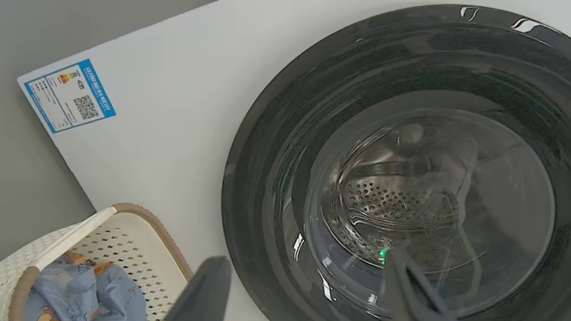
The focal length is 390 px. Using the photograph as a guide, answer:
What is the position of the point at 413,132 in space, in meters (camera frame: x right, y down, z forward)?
(0.148, -0.032, 0.450)

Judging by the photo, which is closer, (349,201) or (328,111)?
(328,111)

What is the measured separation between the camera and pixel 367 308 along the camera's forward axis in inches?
20.10

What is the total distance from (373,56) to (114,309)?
40.6 cm

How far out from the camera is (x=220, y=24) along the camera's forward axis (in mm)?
407

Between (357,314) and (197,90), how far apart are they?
34.5cm

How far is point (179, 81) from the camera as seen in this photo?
1.429 feet

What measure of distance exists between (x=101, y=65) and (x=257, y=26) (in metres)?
0.183

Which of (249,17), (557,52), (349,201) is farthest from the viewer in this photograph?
(349,201)

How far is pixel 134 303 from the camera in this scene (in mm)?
498

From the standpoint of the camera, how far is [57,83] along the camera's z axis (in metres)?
0.475

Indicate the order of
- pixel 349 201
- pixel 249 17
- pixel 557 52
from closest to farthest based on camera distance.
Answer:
pixel 557 52, pixel 249 17, pixel 349 201

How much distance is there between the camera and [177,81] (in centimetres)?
43.6

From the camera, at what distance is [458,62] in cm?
35.3

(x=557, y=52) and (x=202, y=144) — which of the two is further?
(x=202, y=144)

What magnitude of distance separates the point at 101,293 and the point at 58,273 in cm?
5.4

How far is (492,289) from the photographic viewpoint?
45.9cm

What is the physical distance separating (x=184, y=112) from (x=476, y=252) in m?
0.389

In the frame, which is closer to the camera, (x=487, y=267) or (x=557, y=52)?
(x=557, y=52)

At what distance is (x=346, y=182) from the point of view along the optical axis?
489mm

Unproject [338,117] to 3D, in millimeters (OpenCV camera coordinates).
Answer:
(54, -43, 404)

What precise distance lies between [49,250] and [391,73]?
1.176ft

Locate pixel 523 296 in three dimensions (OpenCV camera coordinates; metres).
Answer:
(0.286, 0.163, 0.436)
